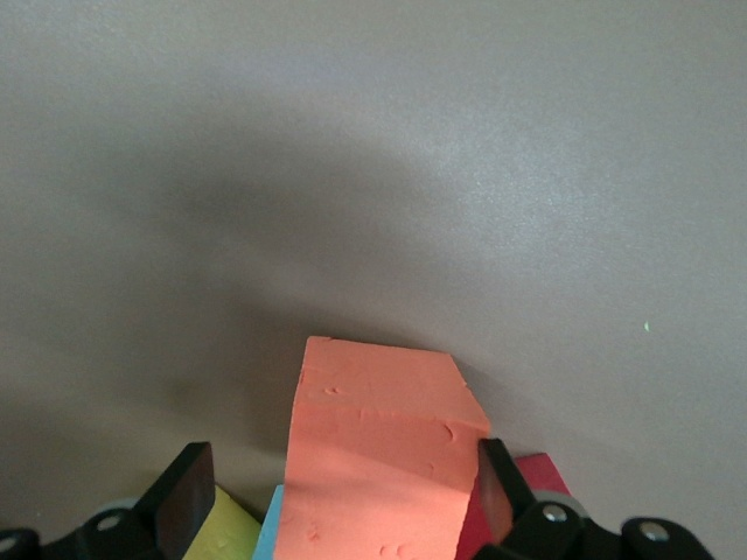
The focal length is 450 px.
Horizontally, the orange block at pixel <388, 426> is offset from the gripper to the right.
